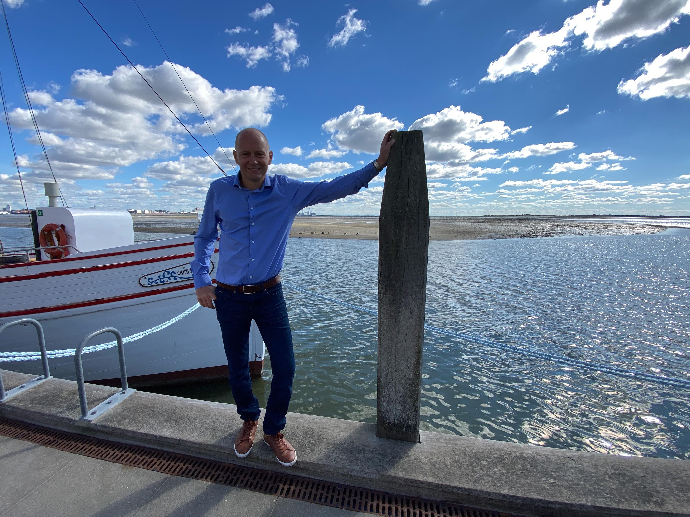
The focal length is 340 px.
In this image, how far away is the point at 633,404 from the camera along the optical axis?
5.84m

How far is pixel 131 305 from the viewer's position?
215 inches

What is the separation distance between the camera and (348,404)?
227 inches

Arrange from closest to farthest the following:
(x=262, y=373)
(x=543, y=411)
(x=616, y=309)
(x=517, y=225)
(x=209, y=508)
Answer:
1. (x=209, y=508)
2. (x=543, y=411)
3. (x=262, y=373)
4. (x=616, y=309)
5. (x=517, y=225)

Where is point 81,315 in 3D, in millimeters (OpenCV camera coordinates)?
(-4279, 925, 5418)

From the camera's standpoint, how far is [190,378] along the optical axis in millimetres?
6128

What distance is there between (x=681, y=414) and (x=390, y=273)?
6.25 m

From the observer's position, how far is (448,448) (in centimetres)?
269

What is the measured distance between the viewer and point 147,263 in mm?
5389

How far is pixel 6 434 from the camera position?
9.63ft

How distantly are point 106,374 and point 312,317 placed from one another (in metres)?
5.24

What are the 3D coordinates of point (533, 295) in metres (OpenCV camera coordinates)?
(6.81, 1.33, 12.52)

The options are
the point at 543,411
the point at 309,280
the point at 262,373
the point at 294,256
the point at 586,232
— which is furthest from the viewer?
the point at 586,232

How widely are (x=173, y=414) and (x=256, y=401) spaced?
0.92 meters

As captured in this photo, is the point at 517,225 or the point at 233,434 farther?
the point at 517,225

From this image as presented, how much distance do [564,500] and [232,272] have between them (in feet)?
8.71

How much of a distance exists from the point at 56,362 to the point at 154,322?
2077 millimetres

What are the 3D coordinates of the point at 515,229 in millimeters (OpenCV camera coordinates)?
(28459, -4880, 57773)

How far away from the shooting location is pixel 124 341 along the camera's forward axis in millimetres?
3921

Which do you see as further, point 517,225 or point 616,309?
point 517,225

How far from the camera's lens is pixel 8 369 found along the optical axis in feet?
19.8

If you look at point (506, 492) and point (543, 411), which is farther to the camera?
point (543, 411)

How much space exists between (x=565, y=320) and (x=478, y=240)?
96.7ft
